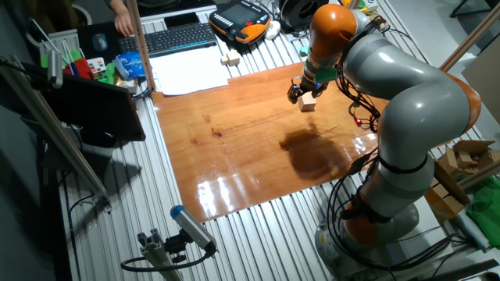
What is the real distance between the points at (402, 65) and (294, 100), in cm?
53.5
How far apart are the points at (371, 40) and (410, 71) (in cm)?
12.5
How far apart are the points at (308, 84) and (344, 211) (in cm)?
44.7
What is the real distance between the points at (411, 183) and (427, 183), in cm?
4.3
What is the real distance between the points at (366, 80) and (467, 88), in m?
0.209
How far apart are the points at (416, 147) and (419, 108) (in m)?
0.082
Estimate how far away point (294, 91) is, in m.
1.240
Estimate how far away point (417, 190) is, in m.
0.834
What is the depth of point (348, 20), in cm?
95.3
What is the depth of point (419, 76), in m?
0.791
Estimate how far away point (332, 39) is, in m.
0.967
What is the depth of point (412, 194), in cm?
84.6
